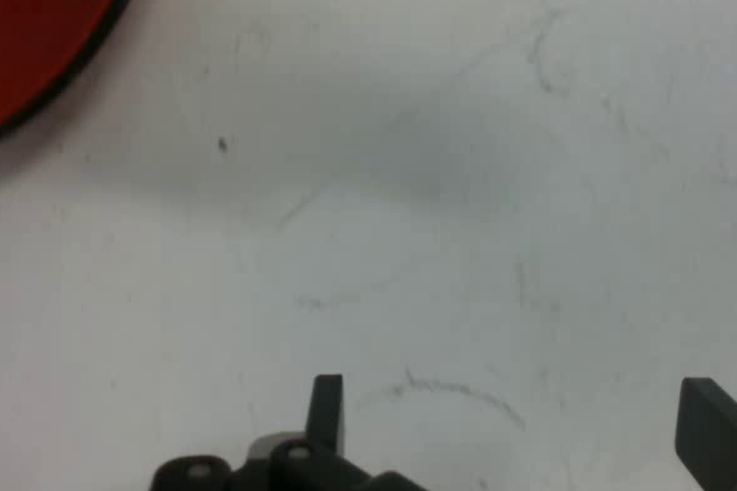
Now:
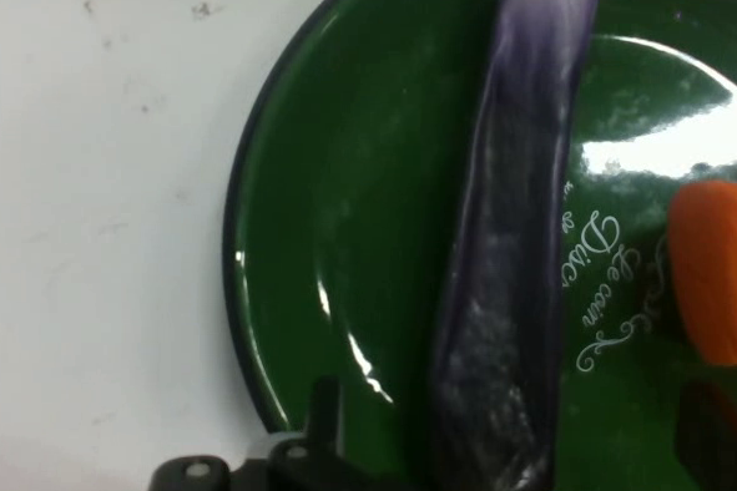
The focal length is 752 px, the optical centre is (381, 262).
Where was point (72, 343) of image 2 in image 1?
out of view
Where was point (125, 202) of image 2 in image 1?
out of view
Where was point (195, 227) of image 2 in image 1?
out of view
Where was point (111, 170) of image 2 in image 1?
out of view
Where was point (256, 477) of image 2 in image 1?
on the gripper
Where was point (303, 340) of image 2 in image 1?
out of view
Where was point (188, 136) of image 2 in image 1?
out of view
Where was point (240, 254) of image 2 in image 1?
out of view
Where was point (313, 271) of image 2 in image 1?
out of view
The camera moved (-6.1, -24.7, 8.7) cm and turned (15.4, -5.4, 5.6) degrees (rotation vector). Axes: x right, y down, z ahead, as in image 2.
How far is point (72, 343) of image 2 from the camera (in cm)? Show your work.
Match in image 1: out of view, so can't triangulate
Depth: about 24.1 cm
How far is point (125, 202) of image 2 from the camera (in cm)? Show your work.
Match in image 1: out of view, so can't triangulate
Depth: about 24.6 cm
